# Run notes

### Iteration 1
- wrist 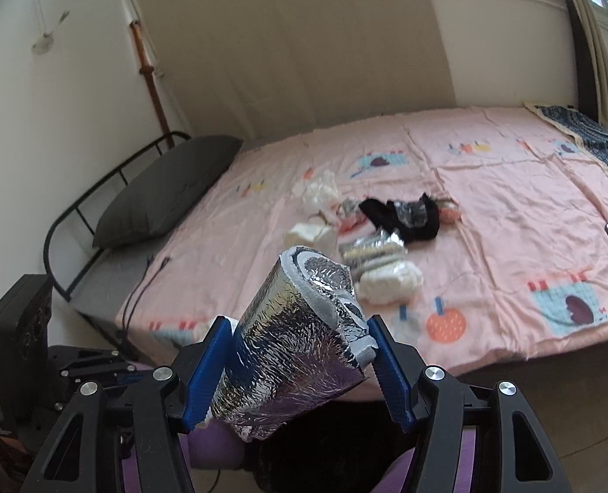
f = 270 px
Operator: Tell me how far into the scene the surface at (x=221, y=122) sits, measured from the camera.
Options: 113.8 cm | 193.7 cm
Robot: 113.8 cm
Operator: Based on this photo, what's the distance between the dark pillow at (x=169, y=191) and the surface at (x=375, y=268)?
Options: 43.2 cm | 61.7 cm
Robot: 61.7 cm
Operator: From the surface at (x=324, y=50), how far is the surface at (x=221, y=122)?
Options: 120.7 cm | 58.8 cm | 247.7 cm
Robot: 58.8 cm

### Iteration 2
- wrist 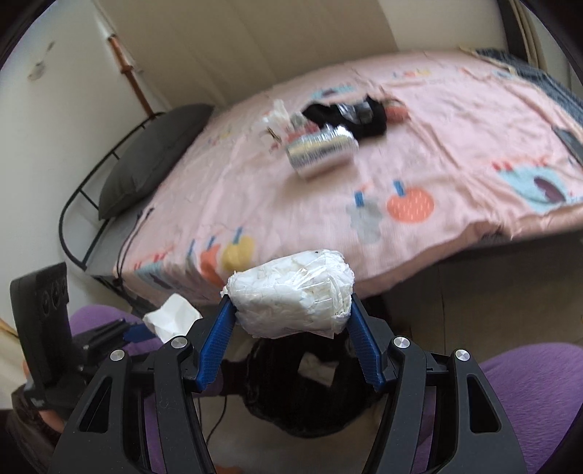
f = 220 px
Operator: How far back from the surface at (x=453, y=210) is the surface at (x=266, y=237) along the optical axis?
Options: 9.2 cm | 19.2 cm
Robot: 9.2 cm
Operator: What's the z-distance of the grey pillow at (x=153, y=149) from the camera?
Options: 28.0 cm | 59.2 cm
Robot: 59.2 cm
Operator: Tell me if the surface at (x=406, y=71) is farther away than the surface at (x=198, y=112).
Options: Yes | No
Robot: No

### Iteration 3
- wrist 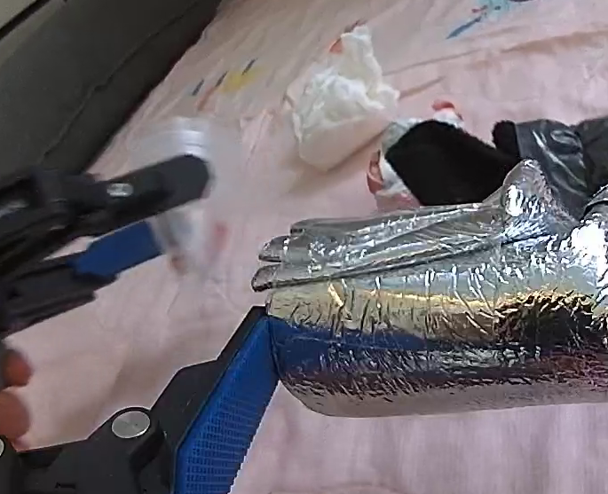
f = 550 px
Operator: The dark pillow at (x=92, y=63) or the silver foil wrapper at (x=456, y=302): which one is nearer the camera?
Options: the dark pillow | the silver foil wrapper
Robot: the silver foil wrapper
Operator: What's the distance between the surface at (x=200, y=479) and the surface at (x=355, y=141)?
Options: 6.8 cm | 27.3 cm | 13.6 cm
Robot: 27.3 cm
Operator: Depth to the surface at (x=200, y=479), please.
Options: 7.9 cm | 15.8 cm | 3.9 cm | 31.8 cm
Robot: 7.9 cm
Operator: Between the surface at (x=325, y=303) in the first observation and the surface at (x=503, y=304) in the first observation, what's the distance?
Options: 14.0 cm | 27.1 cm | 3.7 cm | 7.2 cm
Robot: 27.1 cm
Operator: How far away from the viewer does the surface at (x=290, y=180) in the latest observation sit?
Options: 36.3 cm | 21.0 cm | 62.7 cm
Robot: 36.3 cm
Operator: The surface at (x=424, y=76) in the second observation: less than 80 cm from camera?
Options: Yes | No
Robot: Yes
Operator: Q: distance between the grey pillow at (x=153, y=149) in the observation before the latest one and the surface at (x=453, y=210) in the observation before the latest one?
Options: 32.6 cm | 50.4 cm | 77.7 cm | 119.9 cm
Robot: 77.7 cm
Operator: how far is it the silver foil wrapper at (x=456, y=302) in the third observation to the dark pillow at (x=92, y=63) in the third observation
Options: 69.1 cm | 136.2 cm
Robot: 69.1 cm
